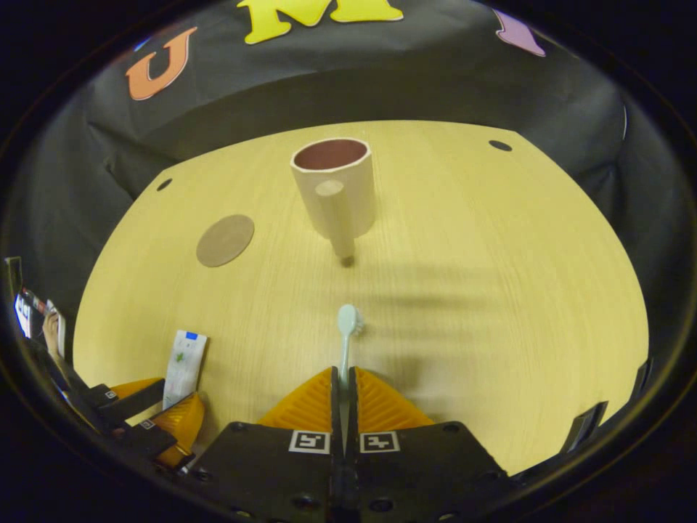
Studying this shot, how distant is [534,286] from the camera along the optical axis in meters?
0.195

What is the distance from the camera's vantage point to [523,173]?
1.026ft

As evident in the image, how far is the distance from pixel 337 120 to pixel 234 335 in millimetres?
561

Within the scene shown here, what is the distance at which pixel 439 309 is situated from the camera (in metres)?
0.200

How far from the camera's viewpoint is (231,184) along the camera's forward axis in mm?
380

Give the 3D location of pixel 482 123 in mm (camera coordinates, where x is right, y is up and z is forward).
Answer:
(352, 419, 436)

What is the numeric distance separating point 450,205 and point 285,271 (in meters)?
0.223

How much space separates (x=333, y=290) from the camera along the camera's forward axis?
226 millimetres

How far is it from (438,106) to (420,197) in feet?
1.225

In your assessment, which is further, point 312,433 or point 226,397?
point 226,397

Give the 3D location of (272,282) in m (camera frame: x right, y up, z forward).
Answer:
(-0.081, -0.026, 0.240)

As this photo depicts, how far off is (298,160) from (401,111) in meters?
0.419

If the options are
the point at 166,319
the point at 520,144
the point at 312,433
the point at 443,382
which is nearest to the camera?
the point at 312,433

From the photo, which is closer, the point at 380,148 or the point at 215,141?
the point at 380,148

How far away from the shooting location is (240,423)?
63mm

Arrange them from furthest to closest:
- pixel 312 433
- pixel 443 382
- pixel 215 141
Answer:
pixel 215 141
pixel 443 382
pixel 312 433

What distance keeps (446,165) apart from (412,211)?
0.147 m

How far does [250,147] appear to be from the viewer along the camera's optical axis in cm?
47.9

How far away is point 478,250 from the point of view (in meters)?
0.232

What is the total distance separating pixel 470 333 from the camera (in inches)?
7.16

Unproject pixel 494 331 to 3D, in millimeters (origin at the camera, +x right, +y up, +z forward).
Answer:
(136, -73, 177)

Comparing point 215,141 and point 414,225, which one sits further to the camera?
point 215,141

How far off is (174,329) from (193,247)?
0.464ft
